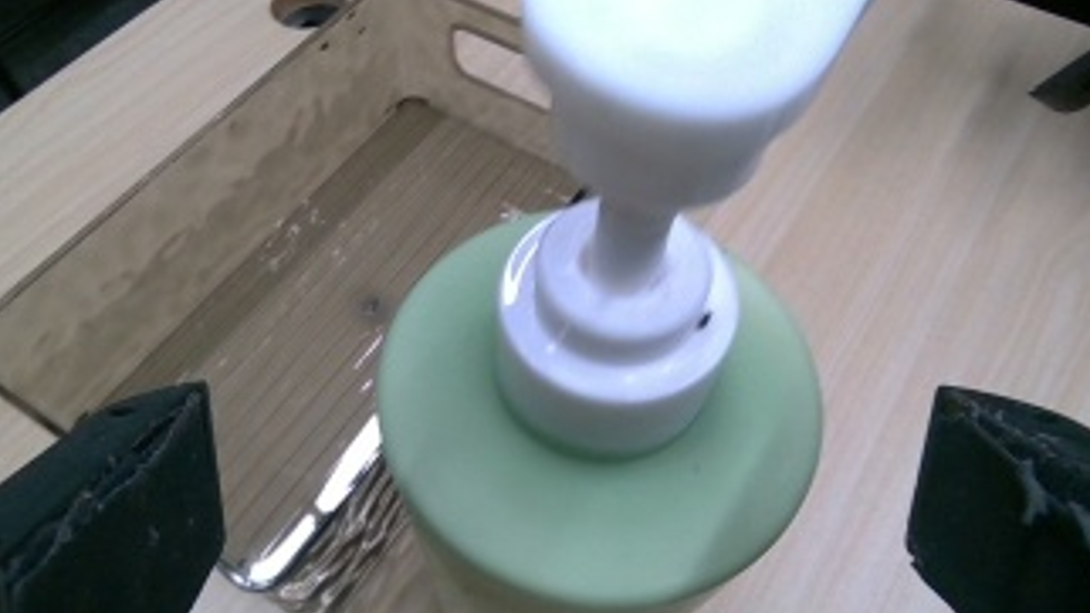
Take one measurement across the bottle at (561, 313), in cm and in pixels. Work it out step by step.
True size: about 7.2 cm
Opposite edges: (410, 294), (803, 344)
Apparent size = sqrt((803 - 410)^2 + (344 - 294)^2) = 396 px
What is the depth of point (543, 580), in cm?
11.4
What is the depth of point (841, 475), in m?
0.310
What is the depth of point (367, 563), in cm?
29.3
